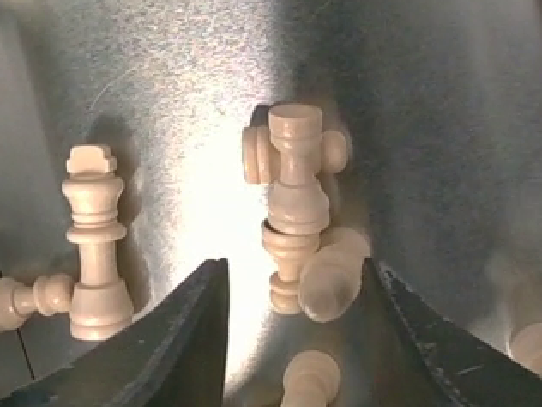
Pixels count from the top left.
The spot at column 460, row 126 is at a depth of 0.176 meters.
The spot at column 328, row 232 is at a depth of 0.185 meters.
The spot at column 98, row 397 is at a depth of 0.075 meters.
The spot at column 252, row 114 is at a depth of 0.187 meters.
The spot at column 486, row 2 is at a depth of 0.168 meters.
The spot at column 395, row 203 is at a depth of 0.183 meters.
